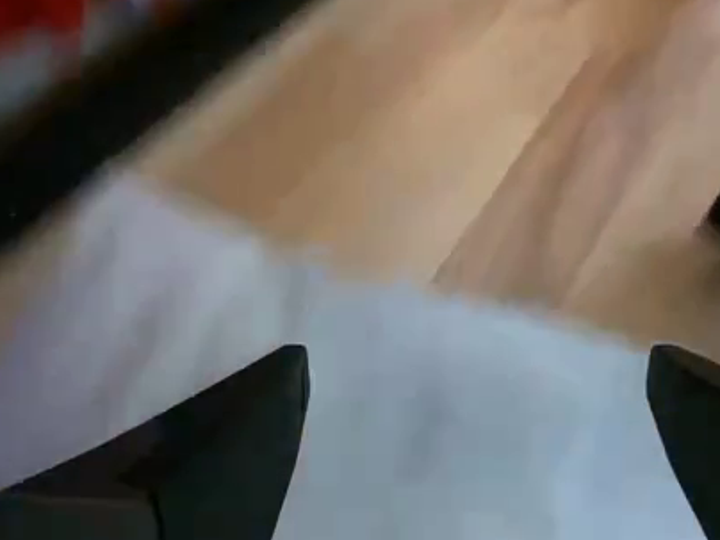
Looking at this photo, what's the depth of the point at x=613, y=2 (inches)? 11
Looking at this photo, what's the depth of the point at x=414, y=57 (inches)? 9
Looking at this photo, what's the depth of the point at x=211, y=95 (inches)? 8
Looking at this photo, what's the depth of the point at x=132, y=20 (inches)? 8
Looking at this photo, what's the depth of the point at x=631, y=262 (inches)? 9
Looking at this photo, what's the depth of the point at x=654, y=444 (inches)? 8
